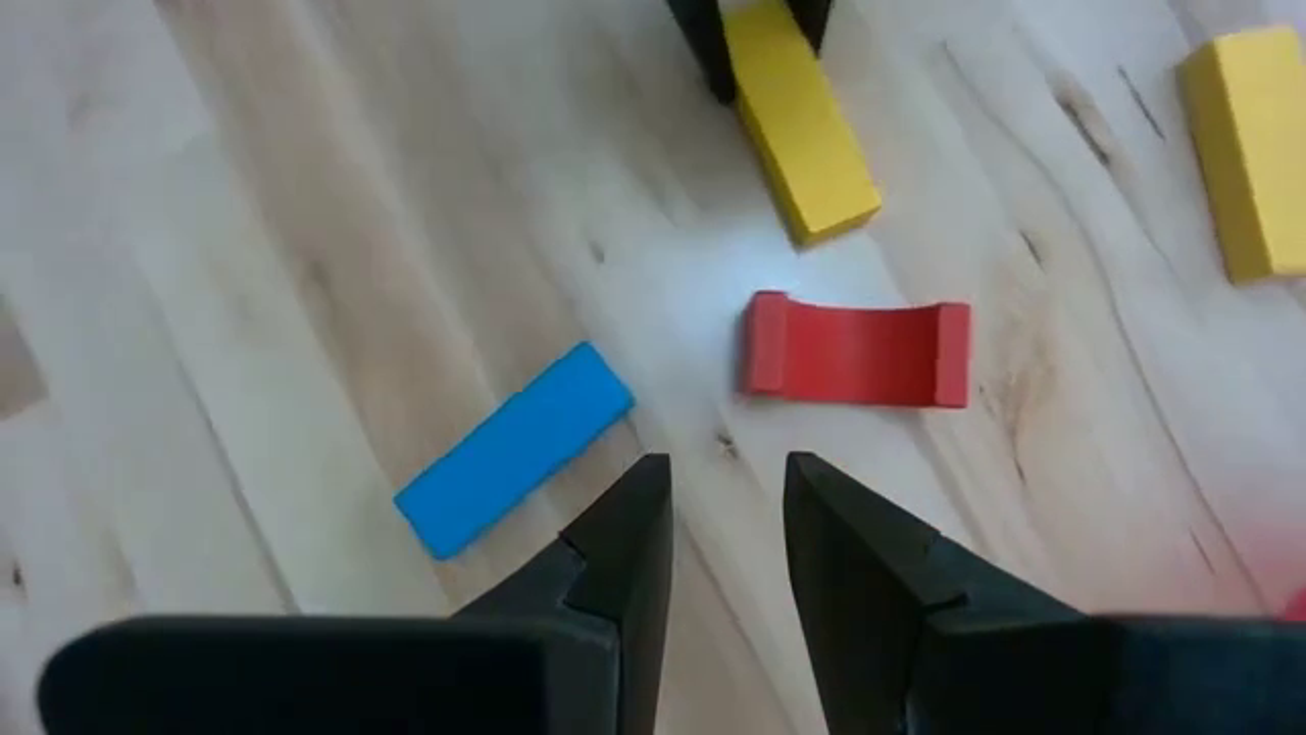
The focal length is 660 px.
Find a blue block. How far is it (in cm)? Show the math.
Pixel: (574, 401)
Opposite edges: (416, 530), (610, 371)
Apparent size = sqrt((610 - 416)^2 + (530 - 371)^2) = 251 px
Real size: about 7.5 cm
Depth = focal length * real size / apparent size = 660 * 7.5 / 251 = 19.7 cm
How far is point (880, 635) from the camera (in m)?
0.07
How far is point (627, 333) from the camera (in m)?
0.21
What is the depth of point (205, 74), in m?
0.23
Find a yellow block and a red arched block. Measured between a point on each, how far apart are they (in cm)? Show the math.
Yellow block: at (800, 131), depth: about 20.7 cm
Red arched block: at (841, 356), depth: about 20.2 cm
Offset across the image: about 7.1 cm
Depth offset = 20.7 - 20.2 = 0.5 cm
Distance = sqrt(offset across the image^2 + depth offset^2) = sqrt(7.1^2 + 0.5^2) = 7.1 cm
